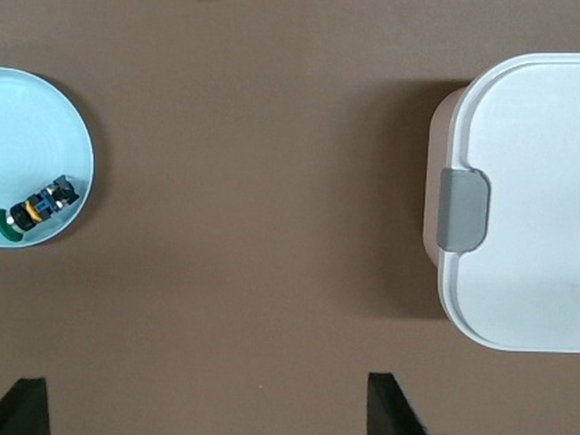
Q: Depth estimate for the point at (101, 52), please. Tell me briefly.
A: 52.4 centimeters from the camera.
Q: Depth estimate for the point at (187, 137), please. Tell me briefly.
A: 55.1 centimeters from the camera.
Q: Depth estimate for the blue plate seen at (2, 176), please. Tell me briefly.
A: 54.3 centimeters from the camera.
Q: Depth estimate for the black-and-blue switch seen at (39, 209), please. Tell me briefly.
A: 51.6 centimeters from the camera.
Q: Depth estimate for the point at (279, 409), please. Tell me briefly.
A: 63.0 centimeters from the camera.
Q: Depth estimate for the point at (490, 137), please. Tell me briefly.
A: 41.6 centimeters from the camera.
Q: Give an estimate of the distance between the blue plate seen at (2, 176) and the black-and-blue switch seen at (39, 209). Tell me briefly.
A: Roughly 7.1 centimeters in a straight line.
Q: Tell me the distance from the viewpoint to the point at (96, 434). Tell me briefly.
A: Estimated at 62.3 centimeters.
